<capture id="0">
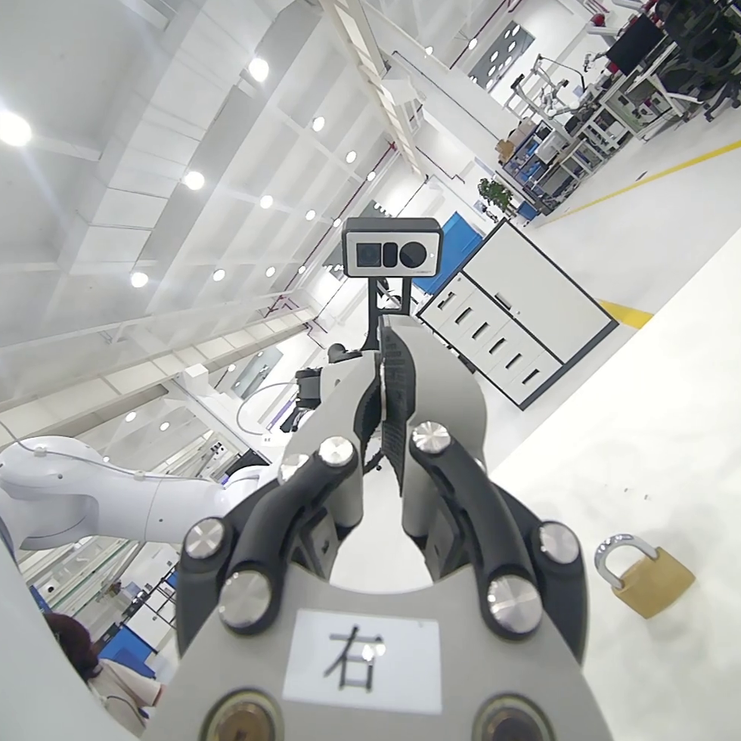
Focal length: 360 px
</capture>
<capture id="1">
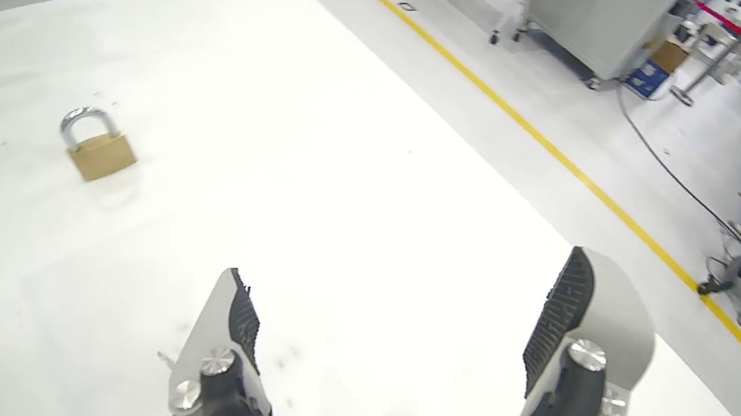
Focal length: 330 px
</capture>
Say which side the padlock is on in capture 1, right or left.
left
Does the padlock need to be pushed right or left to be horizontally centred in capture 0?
left
